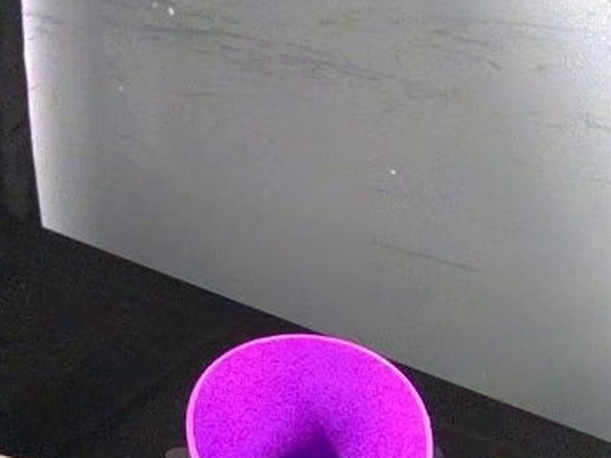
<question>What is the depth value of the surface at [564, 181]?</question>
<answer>Around 69.5 cm.</answer>
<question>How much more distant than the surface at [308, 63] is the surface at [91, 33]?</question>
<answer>Around 13.8 cm.</answer>
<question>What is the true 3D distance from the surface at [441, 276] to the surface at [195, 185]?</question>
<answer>Around 34.3 cm.</answer>
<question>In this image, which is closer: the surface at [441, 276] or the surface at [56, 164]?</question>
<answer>The surface at [441, 276].</answer>
